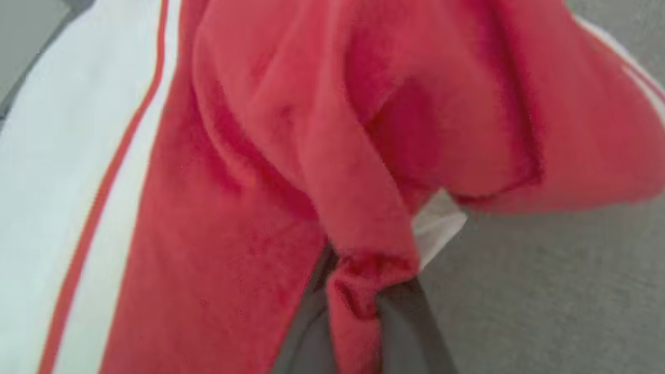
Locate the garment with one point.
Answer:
(219,232)

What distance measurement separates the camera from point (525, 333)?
10.4 centimetres

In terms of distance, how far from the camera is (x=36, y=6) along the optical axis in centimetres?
64.2

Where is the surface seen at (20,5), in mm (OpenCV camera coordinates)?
(-453, -264, 621)

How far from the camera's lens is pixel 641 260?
10.4 centimetres

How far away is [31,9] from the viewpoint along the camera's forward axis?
2.090 ft

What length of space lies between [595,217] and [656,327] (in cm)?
3.2

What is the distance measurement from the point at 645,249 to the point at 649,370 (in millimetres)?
32

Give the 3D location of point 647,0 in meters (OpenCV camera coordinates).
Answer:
(0.108, -0.065, 0.137)

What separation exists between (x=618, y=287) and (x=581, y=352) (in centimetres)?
2.0

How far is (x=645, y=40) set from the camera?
0.427 ft

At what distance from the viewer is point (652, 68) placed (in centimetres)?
12.6

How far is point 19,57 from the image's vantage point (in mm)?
650

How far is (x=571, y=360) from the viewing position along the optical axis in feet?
0.324
